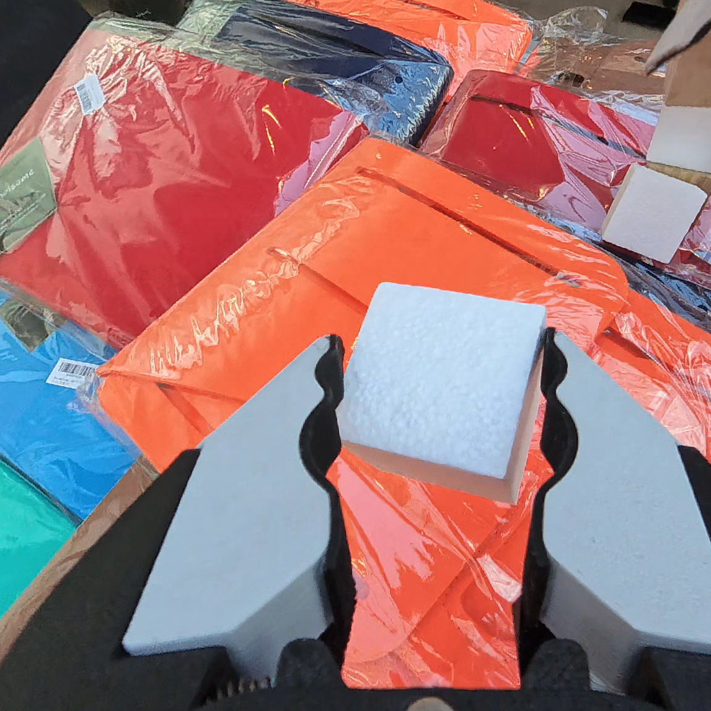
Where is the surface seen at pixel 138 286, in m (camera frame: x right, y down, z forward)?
(-0.163, -0.053, 0.441)

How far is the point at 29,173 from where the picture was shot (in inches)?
21.29

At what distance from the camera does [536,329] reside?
0.414 feet

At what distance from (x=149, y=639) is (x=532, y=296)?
0.25 meters

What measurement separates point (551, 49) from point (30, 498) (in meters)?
0.67

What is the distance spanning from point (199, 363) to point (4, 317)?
0.36m

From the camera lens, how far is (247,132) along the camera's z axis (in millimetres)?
456

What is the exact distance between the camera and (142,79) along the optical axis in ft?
1.73

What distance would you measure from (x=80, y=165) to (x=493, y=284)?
0.41 m

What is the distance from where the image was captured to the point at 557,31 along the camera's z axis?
0.55m

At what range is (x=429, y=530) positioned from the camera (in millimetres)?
231

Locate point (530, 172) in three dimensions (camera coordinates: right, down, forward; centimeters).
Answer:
(15.6, -15.8, 41.8)

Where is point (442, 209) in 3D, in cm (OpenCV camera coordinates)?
(6.1, -9.4, 32.3)

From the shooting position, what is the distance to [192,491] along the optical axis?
89mm

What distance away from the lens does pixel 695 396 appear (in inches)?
9.08

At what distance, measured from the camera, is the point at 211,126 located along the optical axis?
472mm

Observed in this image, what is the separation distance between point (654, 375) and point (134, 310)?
38.2 cm
